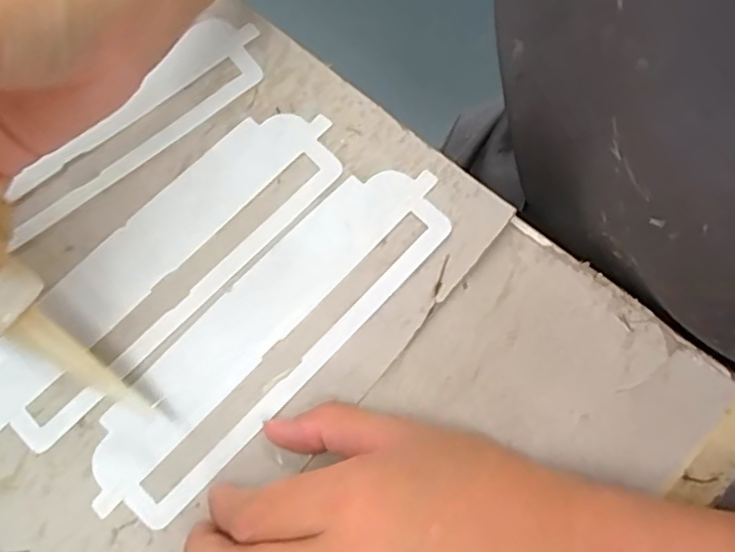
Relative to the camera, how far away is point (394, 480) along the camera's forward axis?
8.05 inches

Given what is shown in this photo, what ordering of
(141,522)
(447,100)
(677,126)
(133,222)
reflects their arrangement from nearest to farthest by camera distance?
1. (677,126)
2. (141,522)
3. (133,222)
4. (447,100)

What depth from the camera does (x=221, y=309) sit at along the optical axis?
0.27 meters

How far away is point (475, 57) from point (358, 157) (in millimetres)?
1142

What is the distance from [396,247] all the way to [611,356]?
10.3 centimetres

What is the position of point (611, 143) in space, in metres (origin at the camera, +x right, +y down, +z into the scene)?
(0.090, -0.049, 0.223)

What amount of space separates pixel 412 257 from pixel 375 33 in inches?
43.13

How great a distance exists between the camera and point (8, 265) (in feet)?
0.66

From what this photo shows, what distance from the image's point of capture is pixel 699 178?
0.615 ft

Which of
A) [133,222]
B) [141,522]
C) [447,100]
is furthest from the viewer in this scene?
[447,100]

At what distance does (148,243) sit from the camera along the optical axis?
0.894ft

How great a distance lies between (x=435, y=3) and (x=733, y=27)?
119.3 centimetres

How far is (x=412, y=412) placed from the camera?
0.26 m

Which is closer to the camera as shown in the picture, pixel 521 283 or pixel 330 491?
pixel 330 491

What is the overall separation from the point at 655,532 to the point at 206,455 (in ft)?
0.56

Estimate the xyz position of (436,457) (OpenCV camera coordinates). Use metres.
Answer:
(0.025, 0.066, 0.222)

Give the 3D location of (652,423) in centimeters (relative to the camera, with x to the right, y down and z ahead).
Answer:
(11.9, 6.1, 25.1)

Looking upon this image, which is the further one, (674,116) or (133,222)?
(133,222)

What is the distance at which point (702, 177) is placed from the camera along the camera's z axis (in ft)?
0.61

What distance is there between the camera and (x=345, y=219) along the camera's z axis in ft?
0.90

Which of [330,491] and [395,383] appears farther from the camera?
[395,383]

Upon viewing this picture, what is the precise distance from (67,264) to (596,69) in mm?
232

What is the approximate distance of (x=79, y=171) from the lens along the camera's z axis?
11.03 inches
